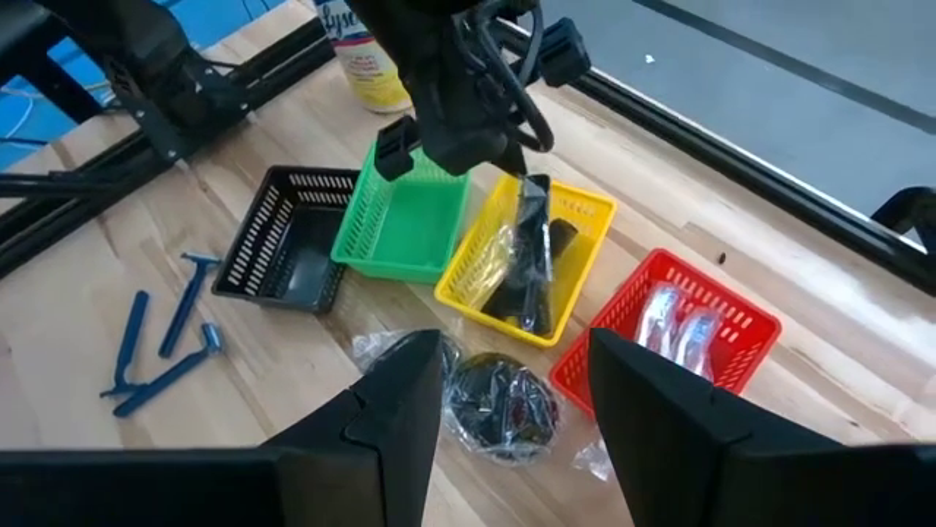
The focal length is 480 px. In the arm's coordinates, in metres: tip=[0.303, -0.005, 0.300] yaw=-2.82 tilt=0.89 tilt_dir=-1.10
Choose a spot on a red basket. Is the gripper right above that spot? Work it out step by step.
Red basket: at (749, 330)
Where the gripper would land: (562, 479)
Offset right in the image ≈ 0.159 m
Offset up in the image ≈ 0.104 m
Image right, in the arm's axes = (cos(yaw), sin(yaw)) = (cos(-2.82), sin(-2.82)) = (-0.949, -0.316)
Image up, in the arm's axes = (-sin(yaw), cos(yaw)) = (0.316, -0.949)
Move = offset right × image right + offset up × image up = 0.159 × (-0.949, -0.316) + 0.104 × (0.316, -0.949) = (-0.118, -0.149) m
Target = tip + move = (0.303, -0.005) + (-0.118, -0.149) = (0.185, -0.154) m
Distance to move = √((-0.118)² + (-0.149)²) = 0.190 m
Lined up (within 0.02 m)? 0.190 ≥ 0.02, so no
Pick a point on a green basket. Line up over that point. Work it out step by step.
Green basket: at (398, 233)
Where the gripper would land: (562, 479)
Offset right in the image ≈ -0.153 m
Offset up in the image ≈ 0.245 m
Image right, in the arm's axes = (cos(yaw), sin(yaw)) = (cos(-2.82), sin(-2.82)) = (-0.949, -0.316)
Image up, in the arm's axes = (-sin(yaw), cos(yaw)) = (0.316, -0.949)
Move = offset right × image right + offset up × image up = -0.153 × (-0.949, -0.316) + 0.245 × (0.316, -0.949) = (0.223, -0.184) m
Target = tip + move = (0.303, -0.005) + (0.223, -0.184) = (0.526, -0.189) m
Distance to move = √(0.223² + (-0.184)²) = 0.289 m
Lined up to begin with (within 0.02 m)? 0.289 ≥ 0.02, so no
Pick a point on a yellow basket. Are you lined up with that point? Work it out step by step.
Yellow basket: at (582, 207)
Where the gripper would land: (562, 479)
Offset right in the image ≈ 0.041 m
Offset up in the image ≈ 0.233 m
Image right, in the arm's axes = (cos(yaw), sin(yaw)) = (cos(-2.82), sin(-2.82)) = (-0.949, -0.316)
Image up, in the arm's axes = (-sin(yaw), cos(yaw)) = (0.316, -0.949)
Move = offset right × image right + offset up × image up = 0.041 × (-0.949, -0.316) + 0.233 × (0.316, -0.949) = (0.035, -0.234) m
Target = tip + move = (0.303, -0.005) + (0.035, -0.234) = (0.338, -0.239) m
Distance to move = √(0.035² + (-0.234)²) = 0.237 m
Lined up (within 0.02 m)? 0.237 ≥ 0.02, so no
